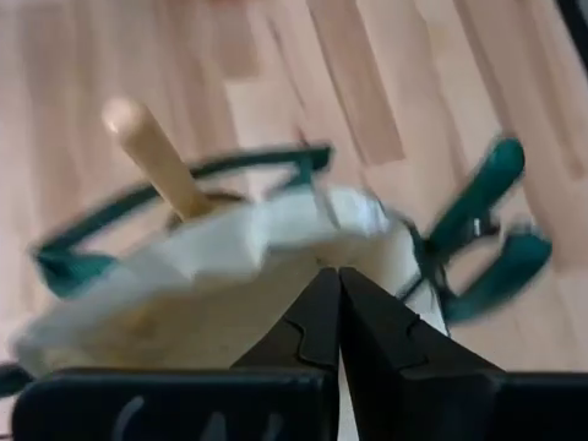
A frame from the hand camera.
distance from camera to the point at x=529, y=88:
35.2 cm
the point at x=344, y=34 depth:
35.8 cm
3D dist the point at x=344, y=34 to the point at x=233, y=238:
25.6 cm
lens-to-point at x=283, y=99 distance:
34.2 cm
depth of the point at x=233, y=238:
18.8 cm
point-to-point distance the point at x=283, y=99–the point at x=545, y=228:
24.6 cm
